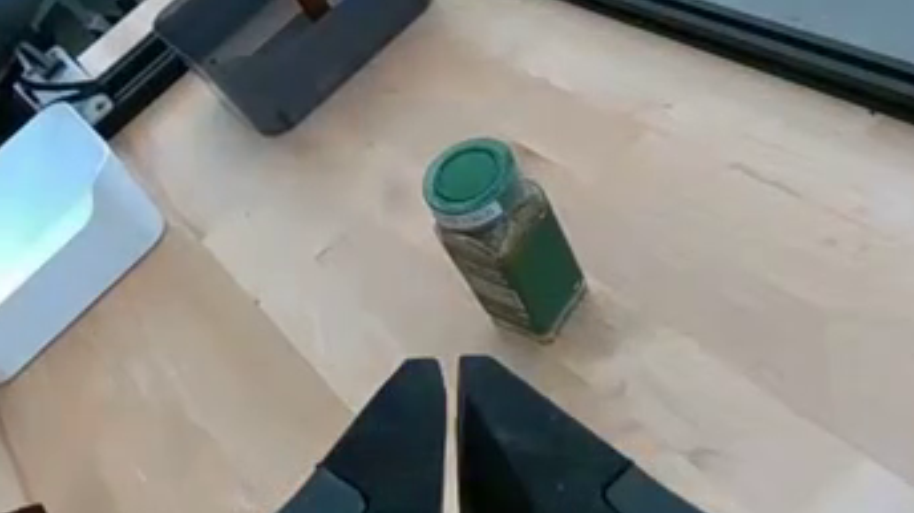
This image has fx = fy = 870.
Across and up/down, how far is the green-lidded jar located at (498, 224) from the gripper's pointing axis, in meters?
Move the gripper 0.049 meters to the right and 0.070 meters down.
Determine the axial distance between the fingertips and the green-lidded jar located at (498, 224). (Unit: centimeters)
Still 26.2 centimeters.
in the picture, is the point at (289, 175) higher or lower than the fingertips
The point at (289, 175) is higher in the picture.
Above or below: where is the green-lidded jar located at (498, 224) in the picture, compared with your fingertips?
In the picture, the green-lidded jar located at (498, 224) is above the fingertips.
